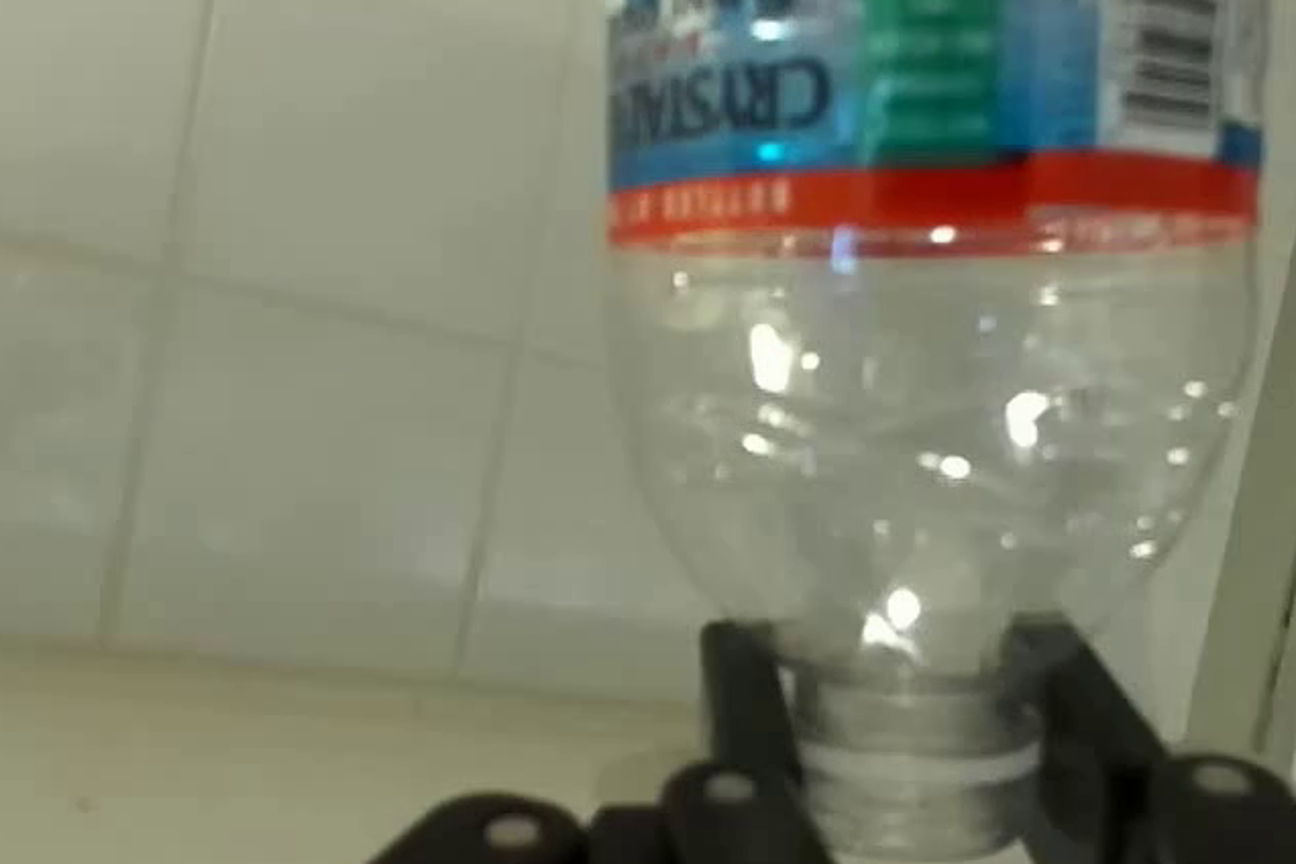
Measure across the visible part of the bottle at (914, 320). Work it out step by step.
Physical size ≈ 6.3 cm
Edge pixels: (608, 320), (1252, 320)
Size in the image = 1252 - 608 = 644 px
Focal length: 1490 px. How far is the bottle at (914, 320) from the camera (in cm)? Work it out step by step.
Distance = focal length × physical size / size in the image = 1490 × 6.3 / 644 = 14.6 cm
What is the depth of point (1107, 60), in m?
0.131
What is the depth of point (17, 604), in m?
0.425
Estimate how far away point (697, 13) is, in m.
0.137
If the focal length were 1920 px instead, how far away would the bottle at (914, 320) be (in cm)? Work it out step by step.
Distance = focal length × physical size / size in the image = 1920 × 6.3 / 644 = 18.8 cm
